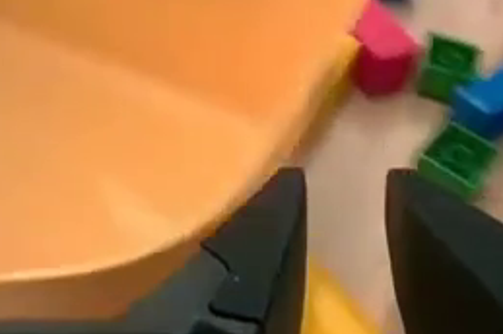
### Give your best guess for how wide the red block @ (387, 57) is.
Approx. 3.2 cm.

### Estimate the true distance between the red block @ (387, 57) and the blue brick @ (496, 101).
Approx. 6.2 cm.

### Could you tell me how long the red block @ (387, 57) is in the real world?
Approx. 5.0 cm.

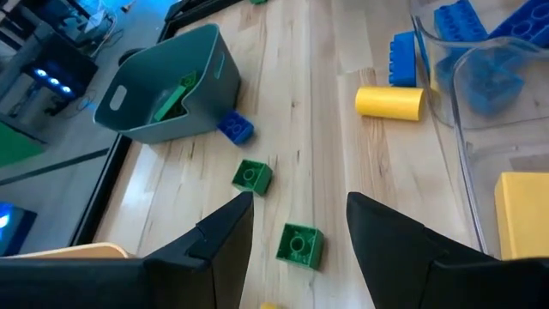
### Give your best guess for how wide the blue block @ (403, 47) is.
Approx. 2.4 cm.

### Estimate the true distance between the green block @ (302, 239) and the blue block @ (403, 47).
Approx. 21.9 cm.

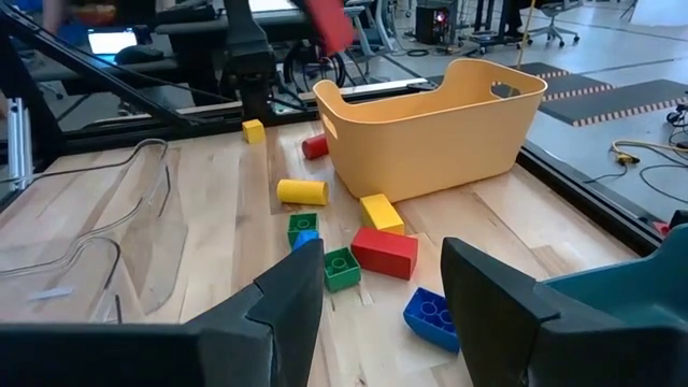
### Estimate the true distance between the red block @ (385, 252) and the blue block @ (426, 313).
Approx. 7.0 cm.

